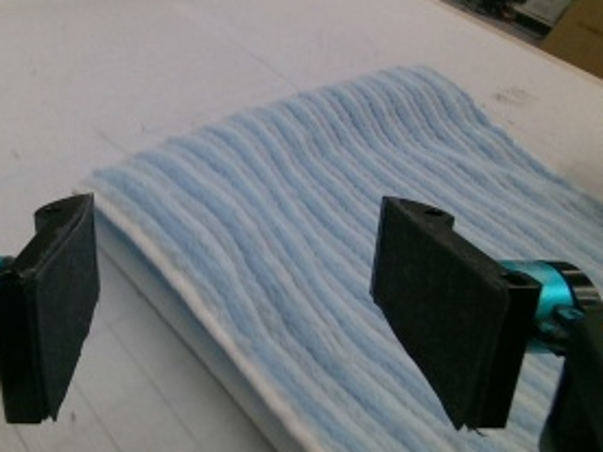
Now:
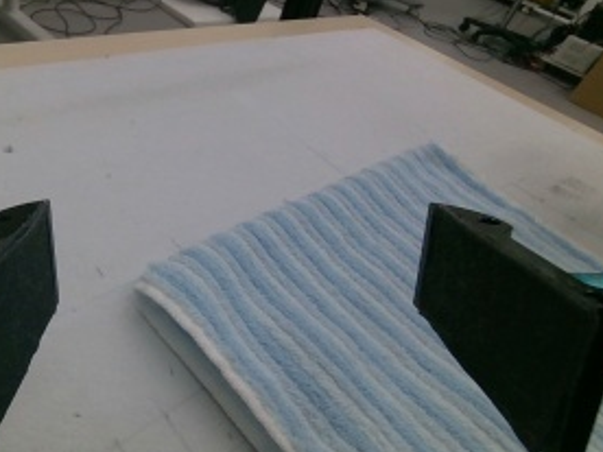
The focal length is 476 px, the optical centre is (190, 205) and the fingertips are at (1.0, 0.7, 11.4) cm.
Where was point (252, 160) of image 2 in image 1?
[193, 65]
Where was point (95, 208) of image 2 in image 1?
[17, 101]
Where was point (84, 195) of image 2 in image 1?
[5, 88]
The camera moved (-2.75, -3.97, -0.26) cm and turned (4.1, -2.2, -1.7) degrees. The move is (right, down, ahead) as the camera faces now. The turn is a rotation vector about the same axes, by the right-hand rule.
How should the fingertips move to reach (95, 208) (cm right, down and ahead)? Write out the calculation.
Same point in image 1: (17, 101)
Lens distortion: small
Corrected for the turn = (17, 101) rotated by (-4.1, 2.2, 1.7) degrees = (42, 133)
Shift in y = 133 − 208 = -75 px
Pixels from centre = 133 − 205 = -72 px
Depth = (focal length × move down − pixels from centre × move ahead) / shift = (476 × (-3.97) − (-72) × (-0.26)) / (-75) = (-1889.72 − 18.72) / (-75) = -1908.44 / (-75) = 25.4 cm
Right of the camera = (x − centre x) × depth / focal length = (95 − 190) × 25.4 / 476 = -5.1 cm
Down from the camera = (y − centre y) × depth / focal length = (208 − 205) × 25.4 / 476 = 0.2 cm
From the fingertips = (right, down, depth) − fingertips = (-5.1, 0.2, 25.4) − (1.0, 0.7, 11.4) = (-6.1, -0.5, 14.0) cm
If I closed now, would that point be between the fingertips? no
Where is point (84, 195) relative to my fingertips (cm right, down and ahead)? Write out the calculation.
Same point in image 1: (5, 88)
Lens distortion: small
Corrected for the turn = (5, 88) rotated by (-4.1, 2.2, 1.7) degrees = (31, 120)
Shift in y = 120 − 195 = -75 px
Pixels from centre = 120 − 205 = -85 px
Depth = (focal length × move down − pixels from centre × move ahead) / shift = (476 × (-3.97) − (-85) × (-0.26)) / (-75) = (-1889.72 − 22.1) / (-75) = -1911.82 / (-75) = 25.5 cm
Right of the camera = (x − centre x) × depth / focal length = (84 − 190) × 25.5 / 476 = -5.7 cm
Down from the camera = (y − centre y) × depth / focal length = (195 − 205) × 25.5 / 476 = -0.5 cm
From the fingertips = (right, down, depth) − fingertips = (-5.7, -0.5, 25.5) − (1.0, 0.7, 11.4) = (-6.7, -1.2, 14.1) cm
If I closed now, would that point be between the fingertips? no
